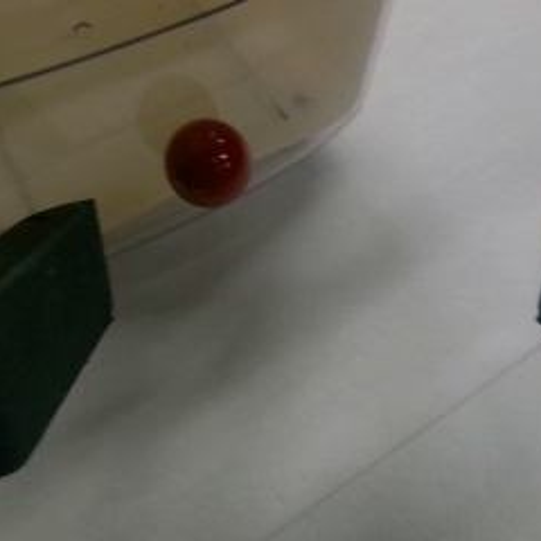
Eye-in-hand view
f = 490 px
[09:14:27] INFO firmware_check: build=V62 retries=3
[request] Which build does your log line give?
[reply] V62
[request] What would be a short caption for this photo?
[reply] Shiny red ball by a clear container
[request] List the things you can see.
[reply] Red ball, clear container, pale surface, dark gripper fingers
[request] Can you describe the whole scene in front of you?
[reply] A glossy, dark red ball appears against the side of a see-through, yellowish container near the top of the view. The surface below is pale and whitish, with soft shadows and a thin line running across it. A dark green gripper finger comes in from the left, and a small dark tip shows at the right edge.
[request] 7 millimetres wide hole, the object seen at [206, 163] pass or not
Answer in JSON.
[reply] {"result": false}
